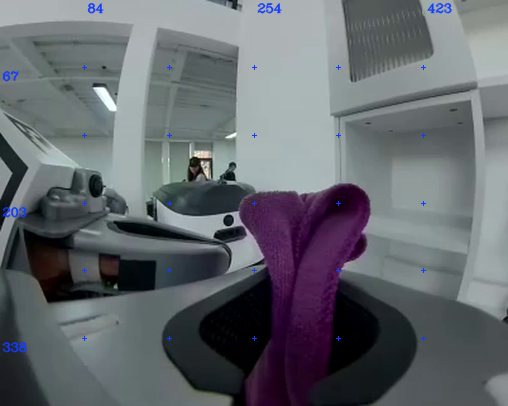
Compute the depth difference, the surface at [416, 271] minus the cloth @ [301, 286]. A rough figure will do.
35 centimetres.
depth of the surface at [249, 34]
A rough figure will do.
128 centimetres.
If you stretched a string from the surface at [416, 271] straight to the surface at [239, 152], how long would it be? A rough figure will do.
145 centimetres.
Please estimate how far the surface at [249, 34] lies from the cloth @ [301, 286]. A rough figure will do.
189 centimetres.
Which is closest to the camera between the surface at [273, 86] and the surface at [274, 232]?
The surface at [274, 232].
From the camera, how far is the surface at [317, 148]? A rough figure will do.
77 centimetres.
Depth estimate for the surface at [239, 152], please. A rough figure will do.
158 centimetres.
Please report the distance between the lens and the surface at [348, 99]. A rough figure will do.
33 centimetres.
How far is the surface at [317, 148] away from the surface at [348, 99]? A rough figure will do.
45 centimetres.
